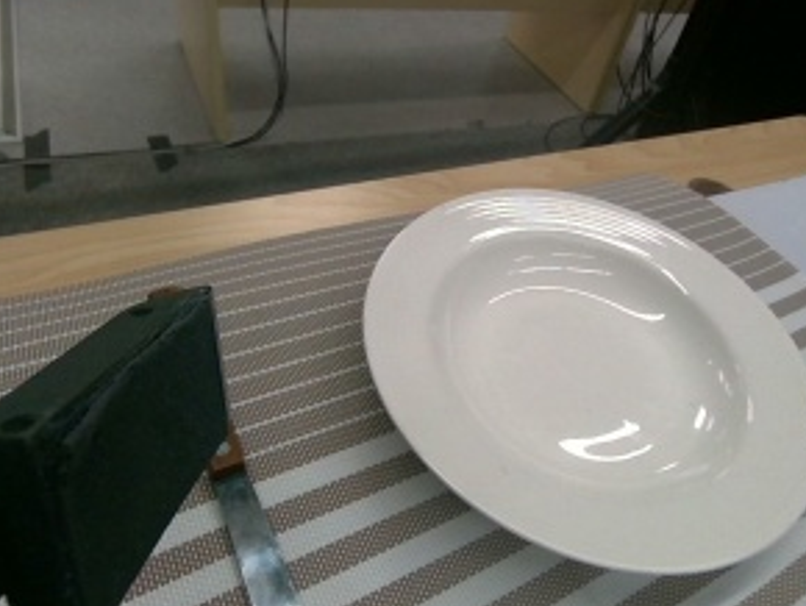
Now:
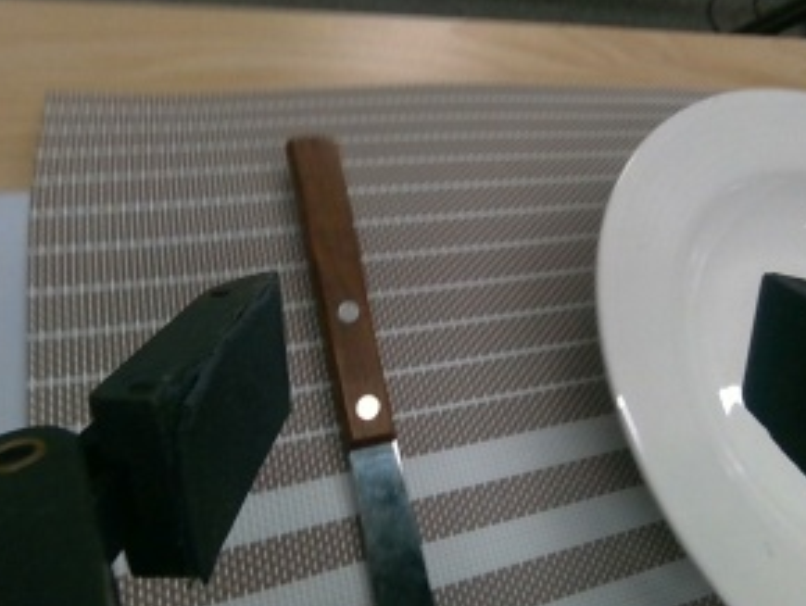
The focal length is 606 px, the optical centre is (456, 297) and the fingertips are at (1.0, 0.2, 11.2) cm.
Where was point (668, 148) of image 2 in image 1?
[412, 242]
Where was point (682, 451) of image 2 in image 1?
[435, 421]
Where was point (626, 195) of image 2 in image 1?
[382, 276]
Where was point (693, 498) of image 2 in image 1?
[444, 448]
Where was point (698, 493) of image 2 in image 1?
[449, 445]
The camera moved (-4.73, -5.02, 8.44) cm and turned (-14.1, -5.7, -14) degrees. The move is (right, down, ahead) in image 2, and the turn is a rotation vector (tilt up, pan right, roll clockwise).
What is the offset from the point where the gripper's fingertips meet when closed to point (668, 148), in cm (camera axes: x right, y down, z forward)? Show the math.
Same point in image 1: (412, 242)
Lens distortion: small
Corrected for the turn = (412, 242) rotated by (14.1, 5.7, 14) degrees = (506, 84)
Disparity in x = 506 - 668 = -162 px
Pixels from centre = 506 - 456 = 50 px
Depth = (focal length * move right - pixels from centre * move ahead) / disparity = (606 * (-4.73) - 50 * 8.44) / (-162) = (-2866.38 - 422) / (-162) = -3288.38 / (-162) = 20.3 cm
Right of the camera = (x - centre x) * depth / focal length = (668 - 456) * 20.3 / 606 = 7.1 cm
Down from the camera = (y - centre y) * depth / focal length = (148 - 297) * 20.3 / 606 = -5.0 cm
Offset = (right, down, depth) - fingertips = (7.1, -5.0, 20.3) - (1.0, 0.2, 11.2) = (6.1, -5.2, 9.1) cm
Would the fingertips close on that exact spot? no
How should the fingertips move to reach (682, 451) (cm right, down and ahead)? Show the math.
Same point in image 1: (435, 421)
Lens distortion: small
Corrected for the turn = (435, 421) rotated by (14.1, 5.7, 14) degrees = (484, 270)
Disparity in x = 484 - 682 = -198 px
Pixels from centre = 484 - 456 = 28 px
Depth = (focal length * move right - pixels from centre * move ahead) / disparity = (606 * (-4.73) - 28 * 8.44) / (-198) = (-2866.38 - 236.32) / (-198) = -3102.7 / (-198) = 15.7 cm
Right of the camera = (x - centre x) * depth / focal length = (682 - 456) * 15.7 / 606 = 5.9 cm
Down from the camera = (y - centre y) * depth / focal length = (451 - 297) * 15.7 / 606 = 4.0 cm
Offset = (right, down, depth) - fingertips = (5.9, 4.0, 15.7) - (1.0, 0.2, 11.2) = (4.9, 3.8, 4.5) cm
Would the fingertips close on that exact spot? no
